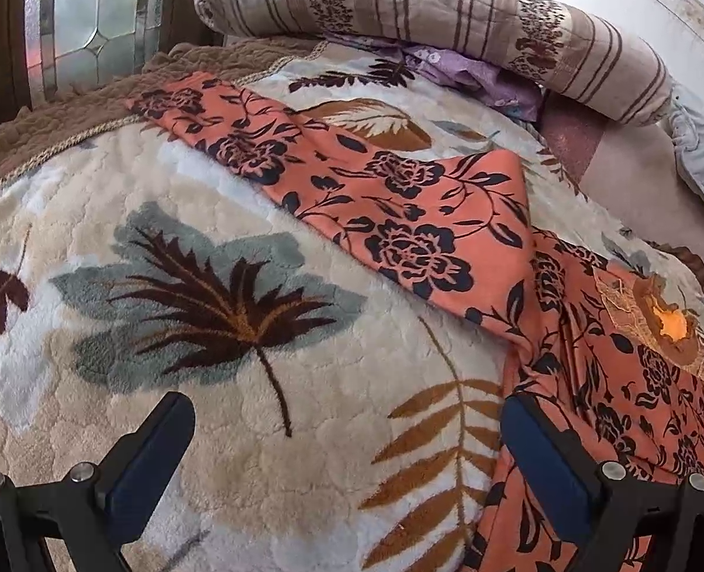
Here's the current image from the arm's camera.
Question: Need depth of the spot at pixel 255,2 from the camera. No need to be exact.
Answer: Close to 16 in.

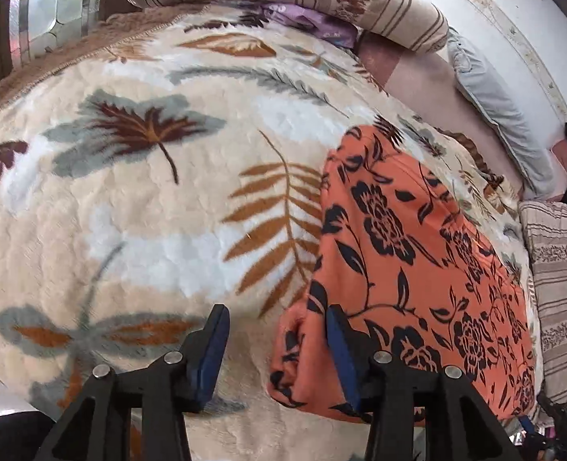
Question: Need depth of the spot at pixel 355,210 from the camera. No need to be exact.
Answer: Close to 7 in.

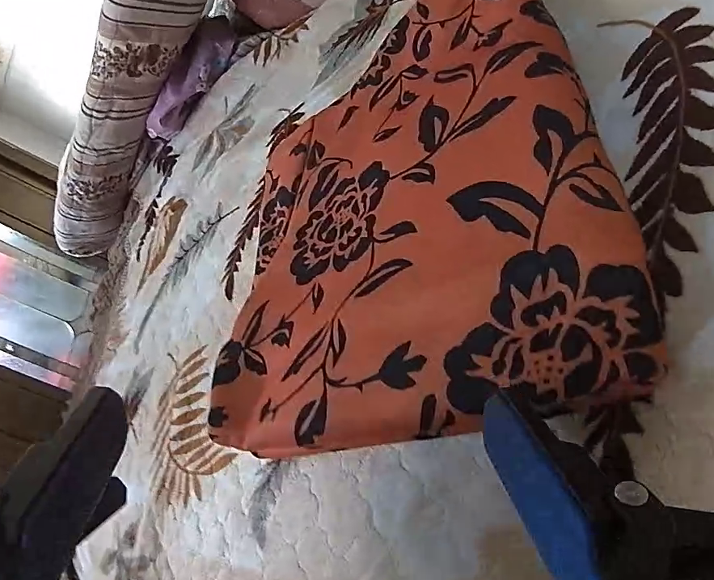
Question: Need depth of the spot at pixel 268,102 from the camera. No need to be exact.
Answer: Close to 23 in.

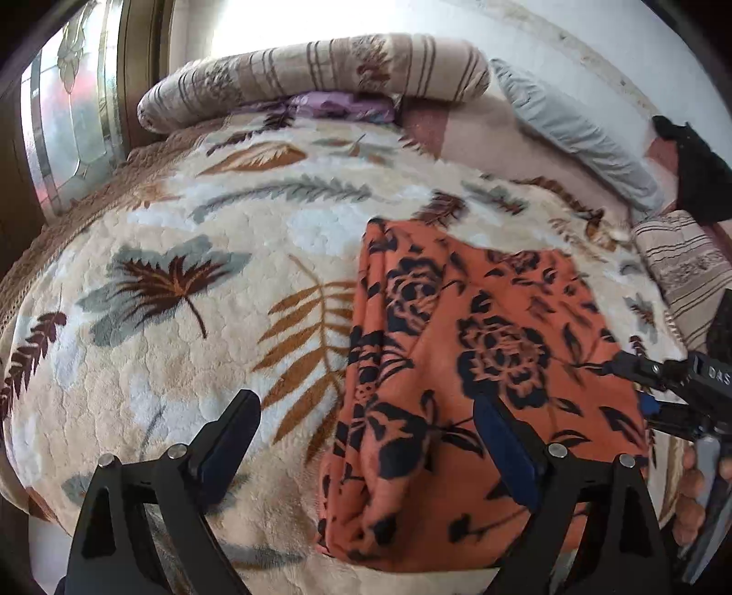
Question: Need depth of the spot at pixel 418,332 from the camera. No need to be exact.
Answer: Close to 6 in.

